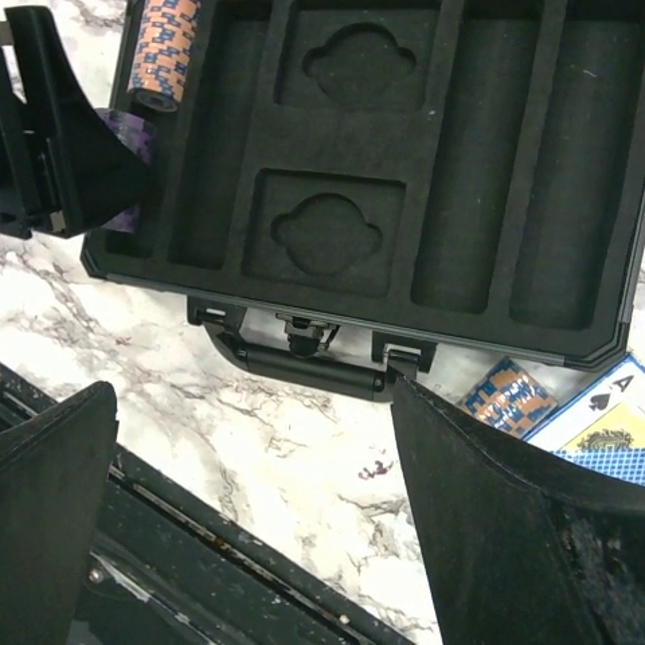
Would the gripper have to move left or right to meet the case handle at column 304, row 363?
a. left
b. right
b
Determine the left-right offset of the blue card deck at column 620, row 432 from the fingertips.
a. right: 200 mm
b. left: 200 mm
a
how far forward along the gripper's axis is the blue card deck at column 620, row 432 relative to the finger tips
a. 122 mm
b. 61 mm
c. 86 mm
b
